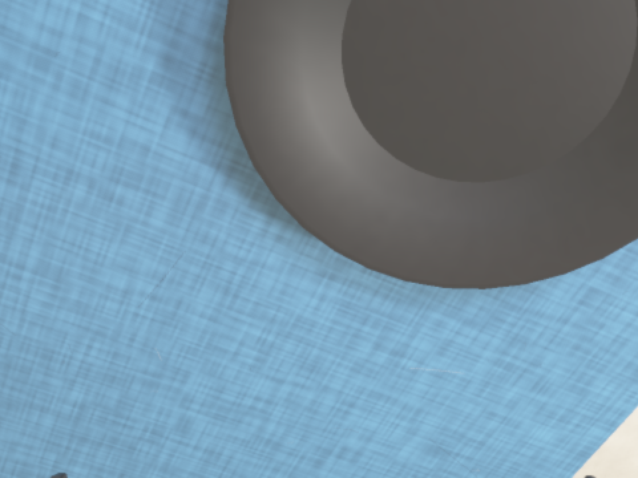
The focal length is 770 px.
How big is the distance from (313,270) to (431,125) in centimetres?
9.7

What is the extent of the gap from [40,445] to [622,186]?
0.352m

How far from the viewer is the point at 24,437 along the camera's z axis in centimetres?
45.6

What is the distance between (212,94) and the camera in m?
0.339

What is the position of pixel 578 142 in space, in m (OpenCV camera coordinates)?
(0.116, -0.043, 0.341)

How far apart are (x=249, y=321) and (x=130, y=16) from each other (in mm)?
164

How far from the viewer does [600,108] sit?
0.332 metres

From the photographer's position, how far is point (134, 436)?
1.489 feet

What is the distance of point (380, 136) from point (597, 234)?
10.9 cm

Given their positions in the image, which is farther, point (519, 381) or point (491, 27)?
point (519, 381)

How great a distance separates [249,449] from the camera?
1.502 ft

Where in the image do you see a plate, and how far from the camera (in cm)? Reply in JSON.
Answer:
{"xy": [489, 122], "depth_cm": 33.7}

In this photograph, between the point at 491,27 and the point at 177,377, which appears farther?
the point at 177,377

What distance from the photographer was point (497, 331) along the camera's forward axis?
405 mm

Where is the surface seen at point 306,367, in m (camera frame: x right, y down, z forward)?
(-0.007, 0.070, 0.422)

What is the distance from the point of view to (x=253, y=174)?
359mm

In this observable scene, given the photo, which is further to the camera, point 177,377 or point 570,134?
point 177,377

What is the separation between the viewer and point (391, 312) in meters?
0.401
